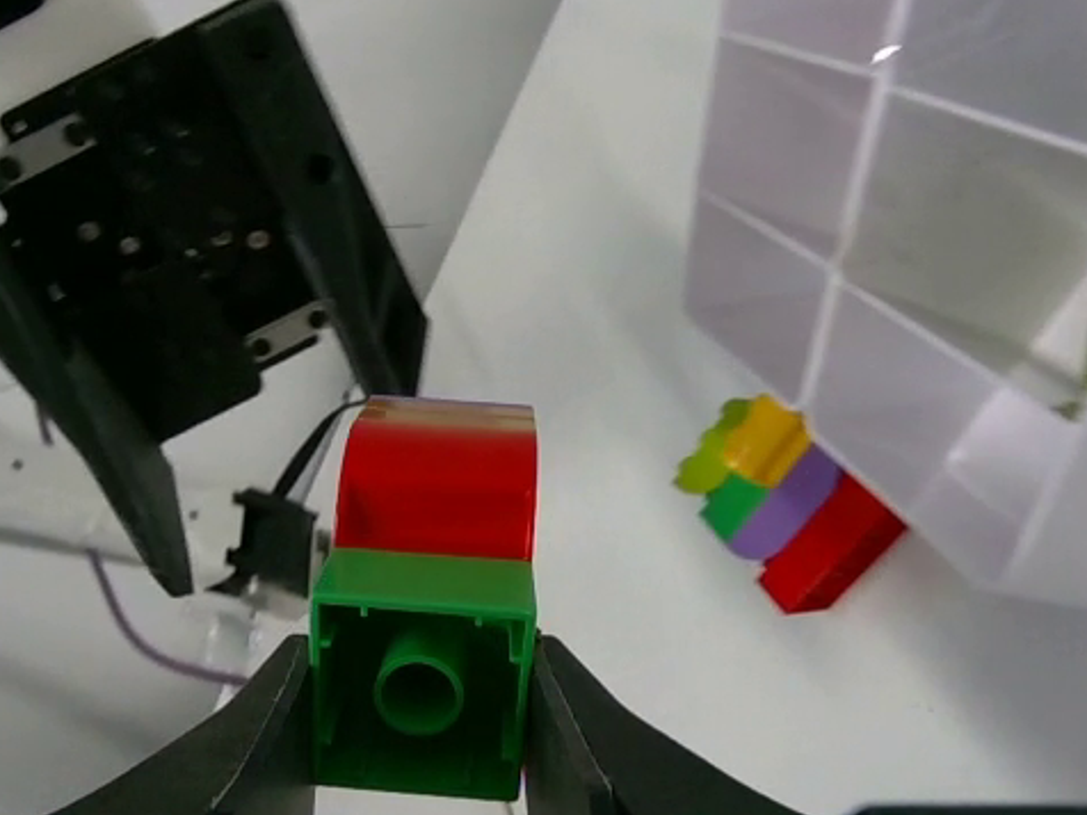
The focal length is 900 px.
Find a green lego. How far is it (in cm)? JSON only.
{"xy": [419, 635], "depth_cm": 12.9}
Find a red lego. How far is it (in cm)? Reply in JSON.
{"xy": [850, 533], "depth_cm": 32.7}
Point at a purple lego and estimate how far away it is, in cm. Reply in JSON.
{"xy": [800, 494], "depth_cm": 34.2}
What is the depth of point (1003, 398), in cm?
31.1
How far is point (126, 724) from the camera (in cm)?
135.5
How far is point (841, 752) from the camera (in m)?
0.345
